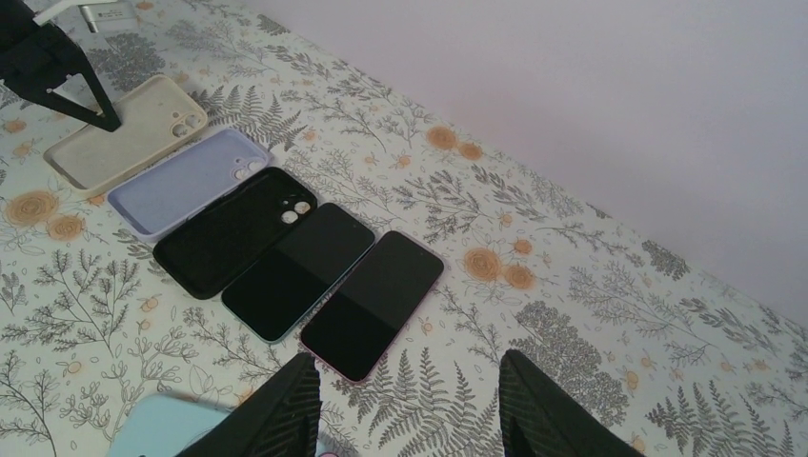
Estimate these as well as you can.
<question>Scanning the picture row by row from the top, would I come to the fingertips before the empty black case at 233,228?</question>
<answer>No</answer>
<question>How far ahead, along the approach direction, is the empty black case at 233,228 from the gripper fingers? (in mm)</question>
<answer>290 mm</answer>
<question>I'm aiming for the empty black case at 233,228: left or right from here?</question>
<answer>Left</answer>
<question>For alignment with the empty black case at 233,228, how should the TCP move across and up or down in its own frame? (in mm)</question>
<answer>Left 180 mm / down 99 mm</answer>
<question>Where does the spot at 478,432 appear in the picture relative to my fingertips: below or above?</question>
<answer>Below</answer>
